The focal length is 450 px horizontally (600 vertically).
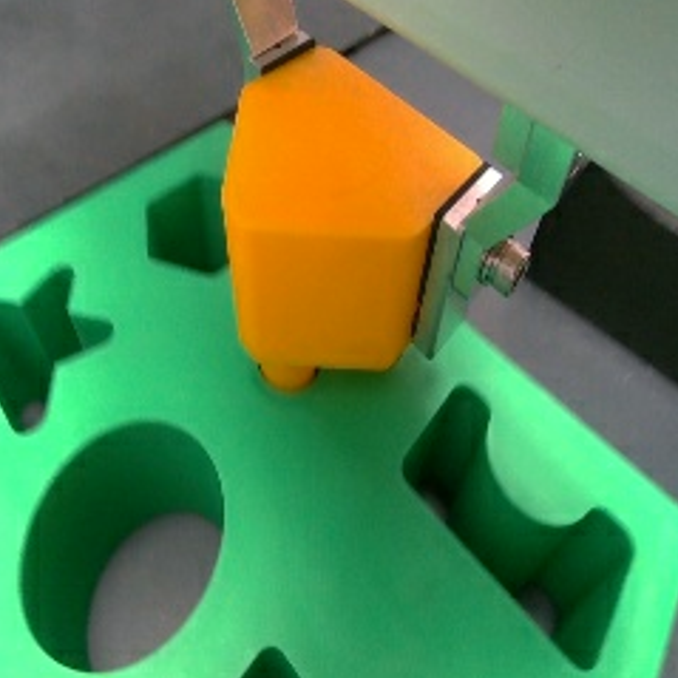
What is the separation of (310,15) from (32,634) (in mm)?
361

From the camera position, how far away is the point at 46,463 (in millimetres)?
127

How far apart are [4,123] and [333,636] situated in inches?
10.26

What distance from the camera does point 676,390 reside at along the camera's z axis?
0.228m

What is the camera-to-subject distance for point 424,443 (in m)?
0.156

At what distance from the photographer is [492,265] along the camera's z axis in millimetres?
98

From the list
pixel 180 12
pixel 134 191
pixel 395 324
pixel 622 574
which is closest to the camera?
pixel 395 324

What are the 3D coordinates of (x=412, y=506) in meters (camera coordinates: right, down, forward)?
(0.022, 0.037, 0.131)

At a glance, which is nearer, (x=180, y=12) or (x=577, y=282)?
(x=577, y=282)

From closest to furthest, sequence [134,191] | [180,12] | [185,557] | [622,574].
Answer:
1. [622,574]
2. [185,557]
3. [134,191]
4. [180,12]

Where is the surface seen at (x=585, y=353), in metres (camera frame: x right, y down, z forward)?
(0.130, 0.006, 0.235)

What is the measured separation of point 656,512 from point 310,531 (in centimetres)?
10.5

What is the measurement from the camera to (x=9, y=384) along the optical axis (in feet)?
0.575

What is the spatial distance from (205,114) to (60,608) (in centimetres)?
24.8

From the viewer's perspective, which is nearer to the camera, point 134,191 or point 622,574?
point 622,574

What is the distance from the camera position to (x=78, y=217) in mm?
182

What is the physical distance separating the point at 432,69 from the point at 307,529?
354 millimetres

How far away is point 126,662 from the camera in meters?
0.144

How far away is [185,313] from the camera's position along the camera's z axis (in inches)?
6.32

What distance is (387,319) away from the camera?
0.108 m

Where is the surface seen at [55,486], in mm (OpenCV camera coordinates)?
(-83, 32, 127)

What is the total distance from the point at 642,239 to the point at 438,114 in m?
0.181
